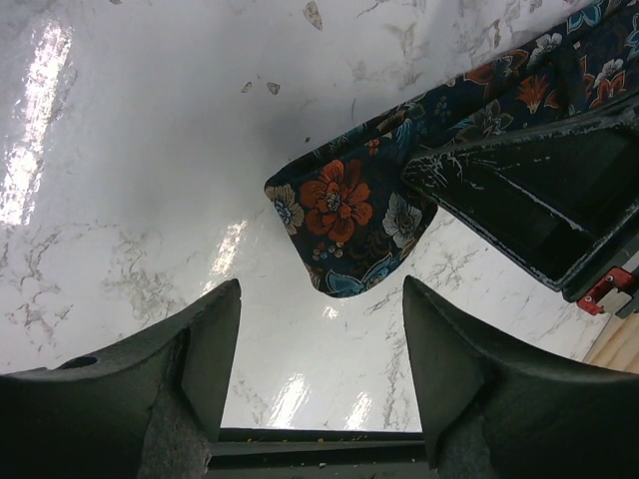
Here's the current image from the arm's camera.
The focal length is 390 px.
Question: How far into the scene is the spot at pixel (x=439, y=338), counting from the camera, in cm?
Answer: 10.3 cm.

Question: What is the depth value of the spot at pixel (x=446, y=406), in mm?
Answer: 97 mm.

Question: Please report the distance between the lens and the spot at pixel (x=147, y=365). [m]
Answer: 0.074 m.

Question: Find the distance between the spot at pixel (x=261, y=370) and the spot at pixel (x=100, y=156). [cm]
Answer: 13.9 cm.

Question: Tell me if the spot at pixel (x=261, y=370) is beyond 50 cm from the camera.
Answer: No.

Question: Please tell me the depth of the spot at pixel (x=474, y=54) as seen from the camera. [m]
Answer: 0.200 m.

